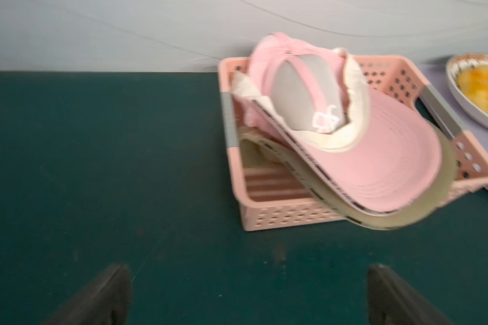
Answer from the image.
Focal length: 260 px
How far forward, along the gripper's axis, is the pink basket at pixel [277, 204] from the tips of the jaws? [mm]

129 mm in the pointing direction.

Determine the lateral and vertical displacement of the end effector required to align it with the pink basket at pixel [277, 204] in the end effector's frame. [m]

The alignment correction needed for the pink basket at pixel [277, 204] in the tool frame is 0.030 m to the right and 0.080 m down.

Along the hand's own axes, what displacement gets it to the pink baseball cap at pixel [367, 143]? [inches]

The gripper should go 5.3 in to the right, 2.0 in down and 7.5 in forward.

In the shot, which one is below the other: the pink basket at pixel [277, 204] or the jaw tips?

The jaw tips appear below the pink basket at pixel [277, 204] in the shot.

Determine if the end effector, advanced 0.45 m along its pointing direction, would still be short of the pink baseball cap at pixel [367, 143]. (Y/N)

N.

